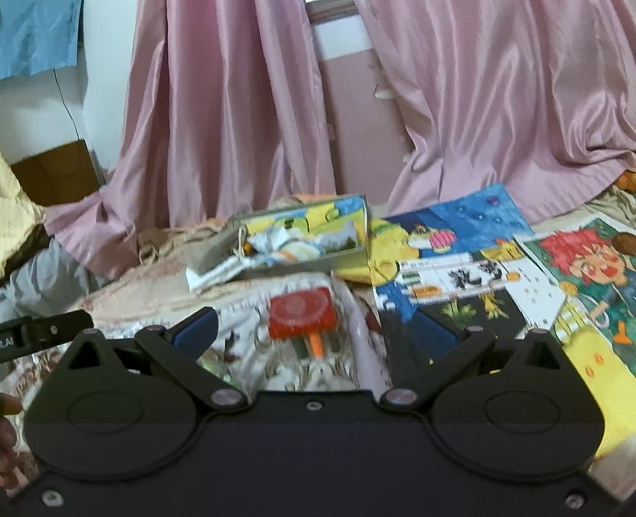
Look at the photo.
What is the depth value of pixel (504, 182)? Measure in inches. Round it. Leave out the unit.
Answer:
23
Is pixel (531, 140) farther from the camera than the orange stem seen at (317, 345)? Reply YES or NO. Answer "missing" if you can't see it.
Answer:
YES.
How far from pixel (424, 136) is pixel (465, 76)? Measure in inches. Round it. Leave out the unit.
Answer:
8
